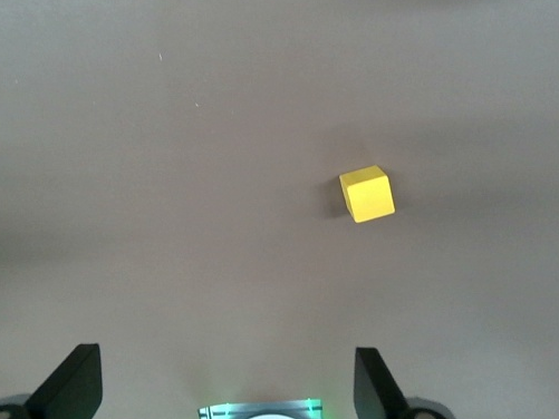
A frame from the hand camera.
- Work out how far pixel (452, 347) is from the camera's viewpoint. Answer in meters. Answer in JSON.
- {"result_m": 0.655}
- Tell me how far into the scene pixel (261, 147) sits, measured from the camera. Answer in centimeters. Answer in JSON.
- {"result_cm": 52.9}
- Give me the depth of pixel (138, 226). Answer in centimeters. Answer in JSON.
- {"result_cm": 55.7}
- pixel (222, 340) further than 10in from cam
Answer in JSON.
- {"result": true}
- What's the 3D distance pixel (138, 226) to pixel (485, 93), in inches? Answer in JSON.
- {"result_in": 18.1}
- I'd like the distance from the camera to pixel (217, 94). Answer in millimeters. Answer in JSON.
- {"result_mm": 502}
